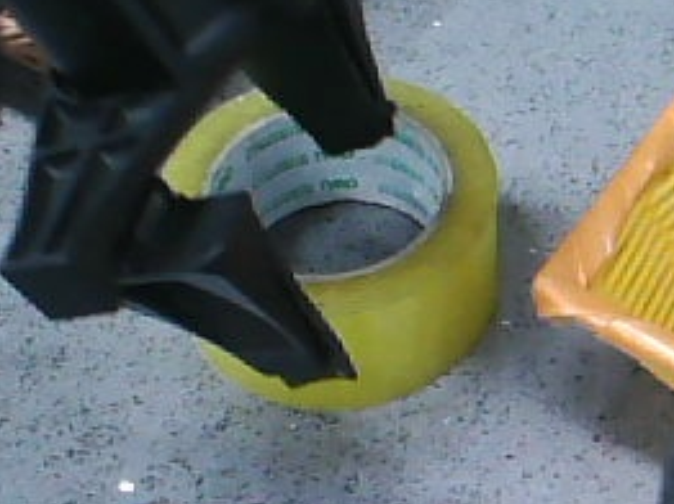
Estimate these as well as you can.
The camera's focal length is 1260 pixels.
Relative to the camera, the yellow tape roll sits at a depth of 38 cm.
